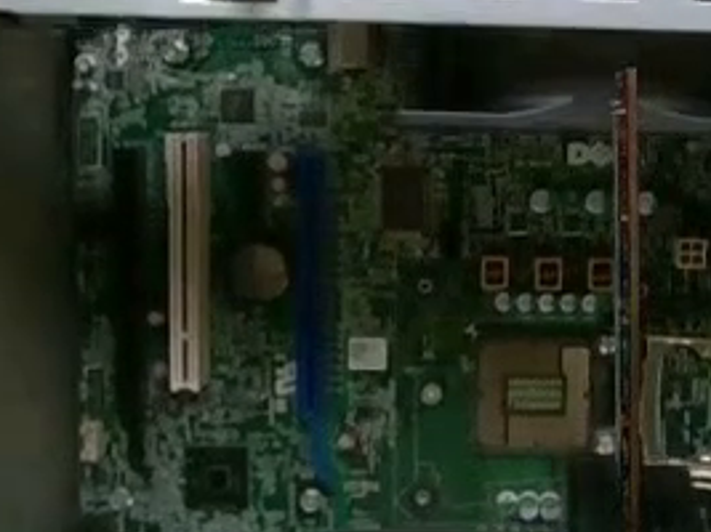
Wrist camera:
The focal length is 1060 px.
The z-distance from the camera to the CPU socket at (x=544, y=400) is 14.5 inches.
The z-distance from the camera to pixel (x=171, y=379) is 14.6 inches.
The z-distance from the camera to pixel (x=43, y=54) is 14.3 inches.
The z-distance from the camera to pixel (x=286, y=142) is 14.5 inches.
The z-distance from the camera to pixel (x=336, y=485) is 15.1 inches.
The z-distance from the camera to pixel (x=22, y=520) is 14.2 inches.
